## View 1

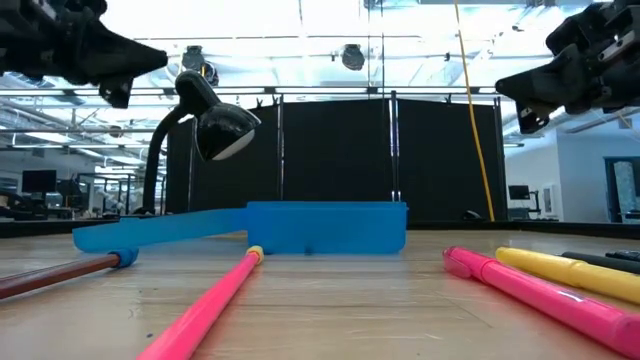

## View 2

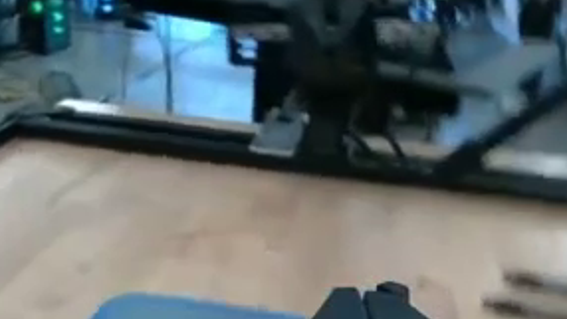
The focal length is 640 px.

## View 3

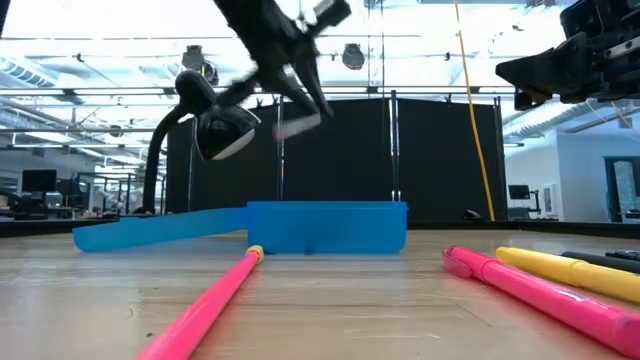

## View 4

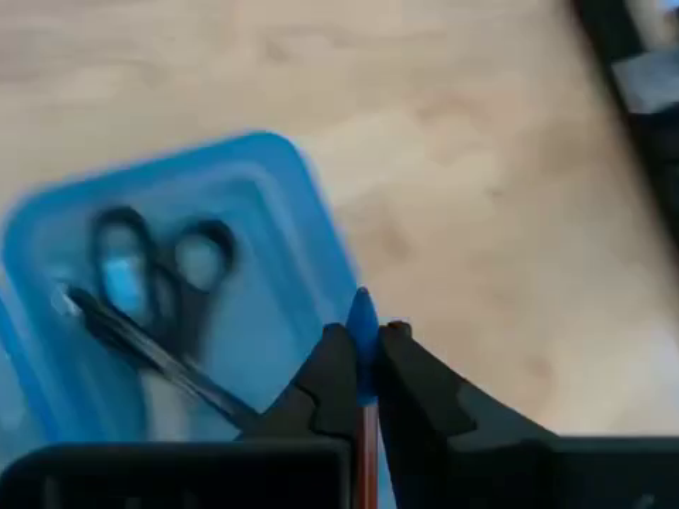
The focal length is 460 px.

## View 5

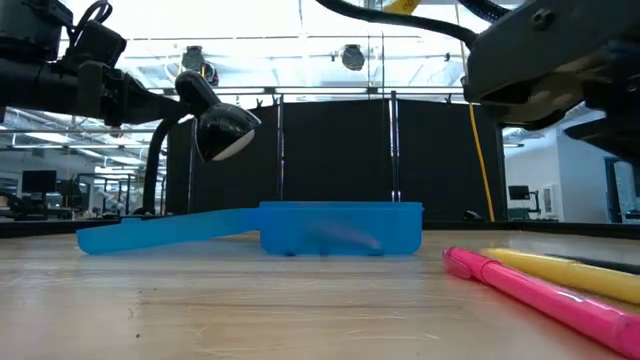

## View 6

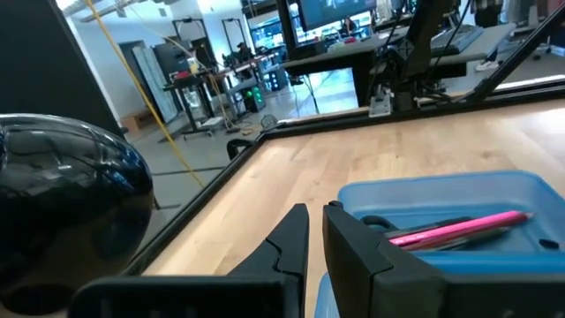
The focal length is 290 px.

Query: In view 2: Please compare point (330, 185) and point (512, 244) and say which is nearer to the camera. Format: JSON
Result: {"result": "point (512, 244)"}
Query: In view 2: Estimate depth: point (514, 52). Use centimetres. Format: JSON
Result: {"result_cm": 121}
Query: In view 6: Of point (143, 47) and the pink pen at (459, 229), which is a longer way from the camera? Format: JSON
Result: {"result": "point (143, 47)"}
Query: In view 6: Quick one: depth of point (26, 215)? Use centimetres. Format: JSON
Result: {"result_cm": 15}
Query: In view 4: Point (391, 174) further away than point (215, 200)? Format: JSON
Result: {"result": true}
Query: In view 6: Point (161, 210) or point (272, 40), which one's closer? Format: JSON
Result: {"result": "point (161, 210)"}
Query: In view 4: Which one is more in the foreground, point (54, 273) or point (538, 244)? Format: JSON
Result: {"result": "point (54, 273)"}
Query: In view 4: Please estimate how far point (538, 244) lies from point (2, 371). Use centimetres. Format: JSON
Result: {"result_cm": 35}
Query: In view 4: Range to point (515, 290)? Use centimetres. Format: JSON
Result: {"result_cm": 34}
